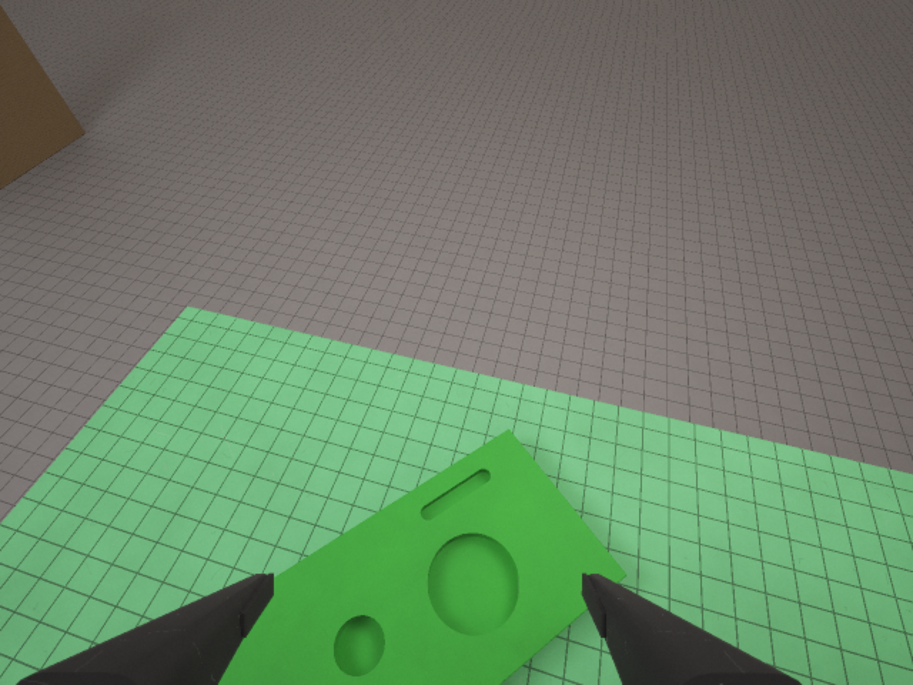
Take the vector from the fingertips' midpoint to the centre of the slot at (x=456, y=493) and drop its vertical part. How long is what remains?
2.7 inches
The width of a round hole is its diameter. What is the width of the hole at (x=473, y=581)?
2.0 inches
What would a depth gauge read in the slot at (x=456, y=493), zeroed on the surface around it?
0.2 inches
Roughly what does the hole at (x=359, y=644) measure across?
1.1 inches
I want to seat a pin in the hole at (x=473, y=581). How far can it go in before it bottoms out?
0.3 inches
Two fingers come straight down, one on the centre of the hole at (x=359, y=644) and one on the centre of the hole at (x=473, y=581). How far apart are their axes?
2.6 inches
